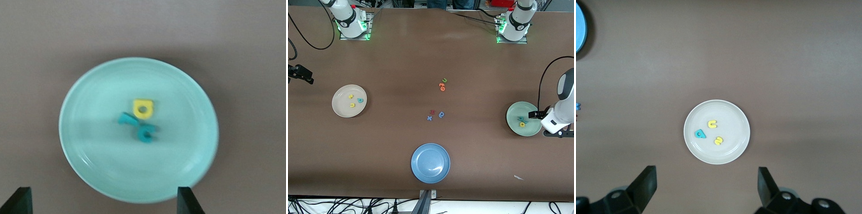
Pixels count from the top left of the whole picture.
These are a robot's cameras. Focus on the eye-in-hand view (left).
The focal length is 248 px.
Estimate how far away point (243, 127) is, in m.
0.315
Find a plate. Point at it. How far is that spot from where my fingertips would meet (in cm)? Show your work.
Where the fingertips would meet: at (105, 192), depth ≈ 16.4 cm
Plate: at (81, 160), depth ≈ 33.5 cm
Forward = object depth − fingertip depth = 33.5 − 16.4 = 17.1 cm
Right of the fingertips ≈ -4.3 cm
Down from the fingertips ≈ 2.2 cm
Total distance = √(forward² + right² + down²) = √(17.1² + (-4.3)² + 2.2²) = 17.8 cm
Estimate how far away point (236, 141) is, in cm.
32.2
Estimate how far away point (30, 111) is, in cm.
34.5
